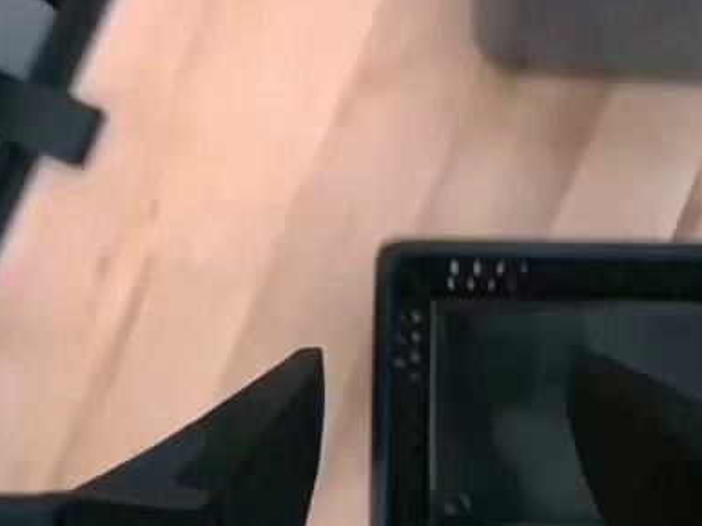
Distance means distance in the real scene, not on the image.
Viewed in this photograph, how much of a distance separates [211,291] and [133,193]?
49 mm

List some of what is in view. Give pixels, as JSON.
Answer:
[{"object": "black mesh basket", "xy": [510, 401]}]

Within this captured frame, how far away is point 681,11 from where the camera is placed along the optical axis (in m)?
0.162

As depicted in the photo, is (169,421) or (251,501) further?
(169,421)

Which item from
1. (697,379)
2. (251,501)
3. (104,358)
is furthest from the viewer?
(104,358)

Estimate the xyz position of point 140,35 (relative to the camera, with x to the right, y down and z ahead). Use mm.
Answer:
(-83, -90, 241)

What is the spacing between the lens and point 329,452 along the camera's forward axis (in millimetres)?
222

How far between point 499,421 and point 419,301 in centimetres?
5.5

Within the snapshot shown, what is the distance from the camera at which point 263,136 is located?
233 mm

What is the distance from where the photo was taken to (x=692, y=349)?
8.09 inches

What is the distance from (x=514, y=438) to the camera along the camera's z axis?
0.210m

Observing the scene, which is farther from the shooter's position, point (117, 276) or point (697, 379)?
point (117, 276)

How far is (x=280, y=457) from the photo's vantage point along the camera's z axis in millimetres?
77

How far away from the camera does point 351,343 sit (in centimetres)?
22.3

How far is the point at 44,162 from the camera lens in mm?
241

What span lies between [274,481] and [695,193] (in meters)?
0.204

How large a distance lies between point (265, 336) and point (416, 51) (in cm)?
12.4

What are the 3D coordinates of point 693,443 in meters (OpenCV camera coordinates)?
(0.041, 0.022, 0.067)
